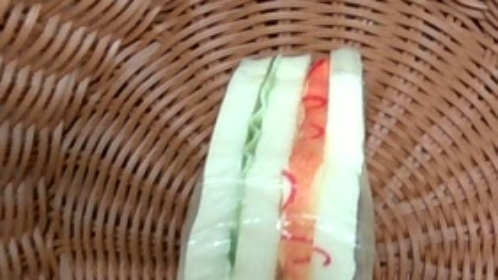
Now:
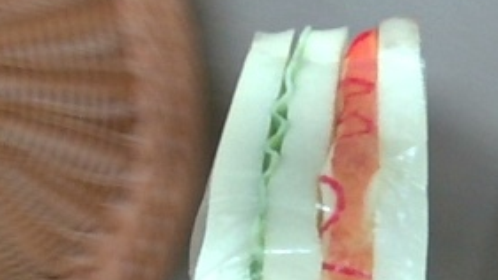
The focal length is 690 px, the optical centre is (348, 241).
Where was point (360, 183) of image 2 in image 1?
moved
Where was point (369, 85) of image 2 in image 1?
moved
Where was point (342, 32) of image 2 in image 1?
moved
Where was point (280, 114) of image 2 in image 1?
moved
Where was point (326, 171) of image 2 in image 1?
moved
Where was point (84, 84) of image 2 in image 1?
out of view
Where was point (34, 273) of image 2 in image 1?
out of view
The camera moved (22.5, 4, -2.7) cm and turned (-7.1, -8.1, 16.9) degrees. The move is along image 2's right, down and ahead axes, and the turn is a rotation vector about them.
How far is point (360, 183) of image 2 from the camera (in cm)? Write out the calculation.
Same point in image 1: it moved, so can't triangulate
Depth ≈ 14.6 cm
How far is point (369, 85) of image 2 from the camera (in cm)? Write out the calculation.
Same point in image 1: it moved, so can't triangulate
Depth ≈ 16.2 cm
